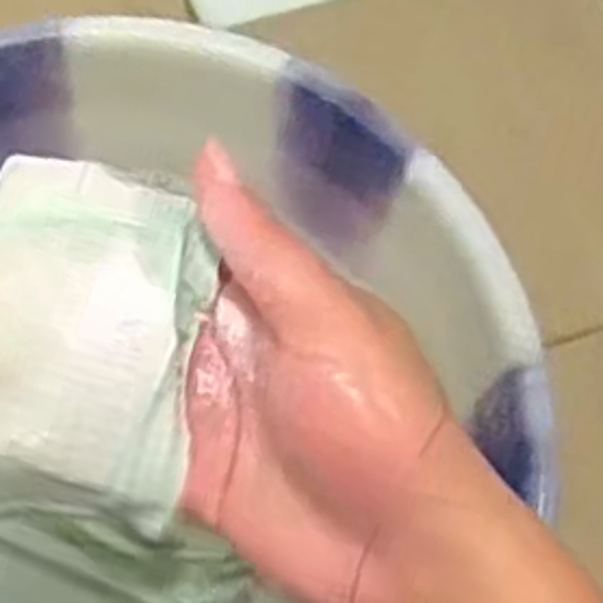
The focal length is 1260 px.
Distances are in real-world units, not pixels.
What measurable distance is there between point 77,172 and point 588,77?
64.2 centimetres

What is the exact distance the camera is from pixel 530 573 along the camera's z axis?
0.937 feet

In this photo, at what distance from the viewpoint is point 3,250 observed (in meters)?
0.302

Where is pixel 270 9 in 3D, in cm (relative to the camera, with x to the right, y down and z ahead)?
(-2.2, -21.2, 90.0)

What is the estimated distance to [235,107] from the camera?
695 millimetres

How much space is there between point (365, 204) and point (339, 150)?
0.033 m

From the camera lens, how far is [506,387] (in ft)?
2.132

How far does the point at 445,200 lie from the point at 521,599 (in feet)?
1.339

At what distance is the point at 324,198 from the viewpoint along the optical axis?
696mm

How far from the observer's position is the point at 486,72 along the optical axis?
89.8 centimetres

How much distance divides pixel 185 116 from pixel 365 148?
4.06 inches

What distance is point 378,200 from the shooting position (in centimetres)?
68.7

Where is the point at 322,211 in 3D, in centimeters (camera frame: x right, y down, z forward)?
(1.1, -5.0, 69.8)

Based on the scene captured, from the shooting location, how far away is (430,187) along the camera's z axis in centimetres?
67.6

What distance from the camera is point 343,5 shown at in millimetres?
907

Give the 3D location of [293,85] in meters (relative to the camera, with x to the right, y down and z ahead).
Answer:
(-0.004, -0.118, 0.683)
